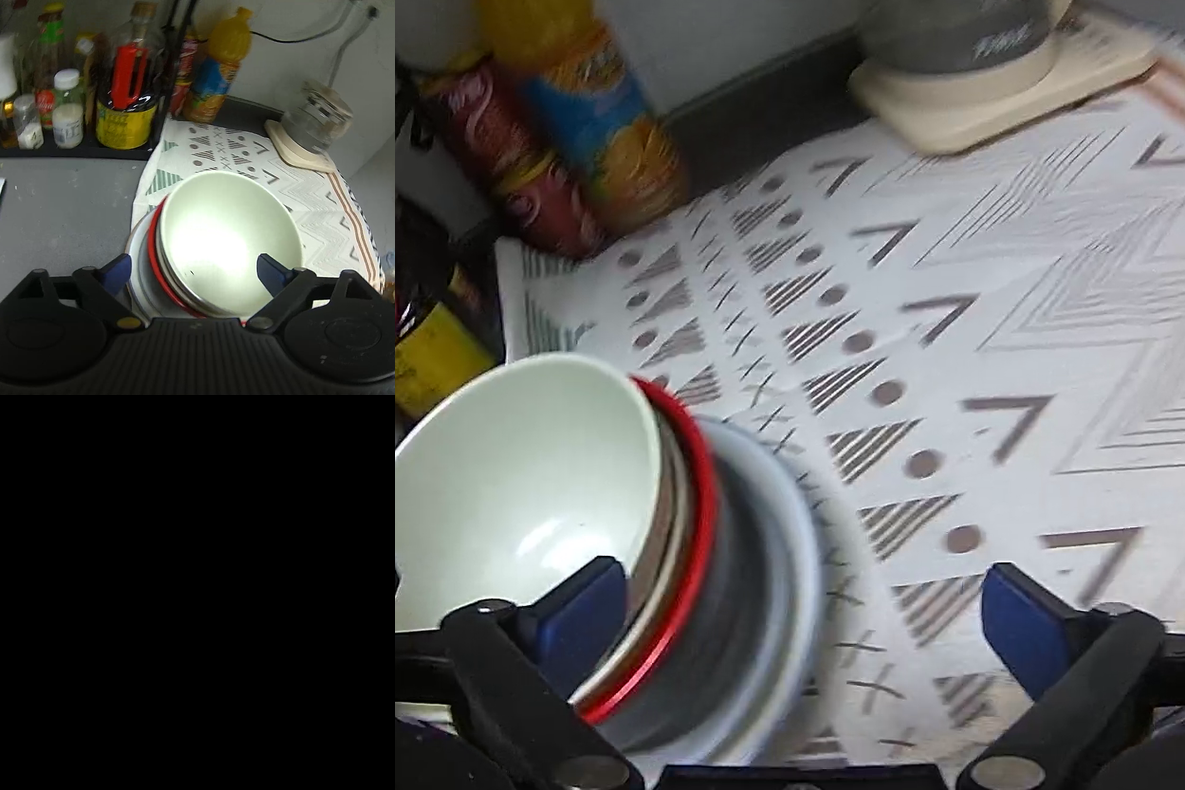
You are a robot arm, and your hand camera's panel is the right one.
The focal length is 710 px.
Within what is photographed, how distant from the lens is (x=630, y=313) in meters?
0.48

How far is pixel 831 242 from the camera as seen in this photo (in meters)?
0.45

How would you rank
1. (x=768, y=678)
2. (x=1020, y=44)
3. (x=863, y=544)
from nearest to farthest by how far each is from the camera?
(x=768, y=678) < (x=863, y=544) < (x=1020, y=44)

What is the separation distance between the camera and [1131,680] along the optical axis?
0.07 m

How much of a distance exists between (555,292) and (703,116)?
19.4cm

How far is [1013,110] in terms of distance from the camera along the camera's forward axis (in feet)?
1.43

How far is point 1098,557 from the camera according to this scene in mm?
269

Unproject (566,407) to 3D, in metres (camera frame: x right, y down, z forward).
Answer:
(-0.088, 0.005, 0.271)

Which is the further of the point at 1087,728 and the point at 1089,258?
the point at 1089,258

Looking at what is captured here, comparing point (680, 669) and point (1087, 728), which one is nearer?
point (1087, 728)

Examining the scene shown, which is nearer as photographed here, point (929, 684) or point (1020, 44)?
point (929, 684)

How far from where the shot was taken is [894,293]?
40.0cm

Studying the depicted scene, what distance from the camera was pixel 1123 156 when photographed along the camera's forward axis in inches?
15.86

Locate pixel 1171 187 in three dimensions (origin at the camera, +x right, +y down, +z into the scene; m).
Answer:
(0.232, -0.127, 0.374)

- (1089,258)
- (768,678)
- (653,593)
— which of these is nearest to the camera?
(653,593)

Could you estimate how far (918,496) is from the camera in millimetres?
317

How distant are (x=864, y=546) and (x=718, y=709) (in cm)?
10.6

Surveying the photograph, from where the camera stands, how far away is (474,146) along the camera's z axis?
468mm

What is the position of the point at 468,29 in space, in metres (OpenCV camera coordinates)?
(-0.250, -0.282, 0.454)

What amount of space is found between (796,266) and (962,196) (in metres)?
0.12

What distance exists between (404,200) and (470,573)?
1.050ft

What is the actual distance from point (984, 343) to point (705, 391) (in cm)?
15.9

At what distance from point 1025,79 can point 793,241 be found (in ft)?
0.66
